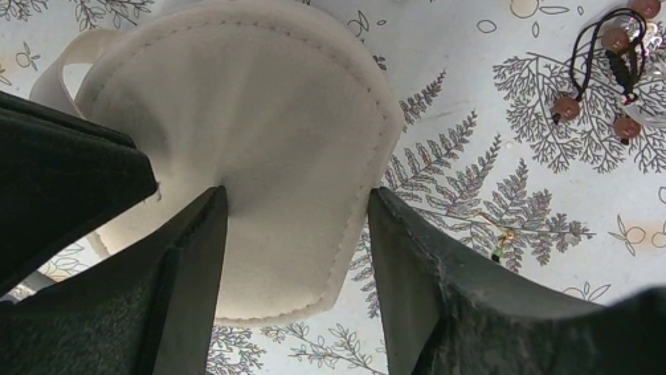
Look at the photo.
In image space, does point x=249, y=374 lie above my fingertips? No.
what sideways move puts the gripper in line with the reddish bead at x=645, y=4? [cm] 11.1 cm right, more or less.
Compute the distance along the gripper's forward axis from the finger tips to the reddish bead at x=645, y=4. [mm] 56 mm ahead.
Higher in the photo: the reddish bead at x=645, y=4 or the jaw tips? In the photo, the reddish bead at x=645, y=4 appears higher than the jaw tips.
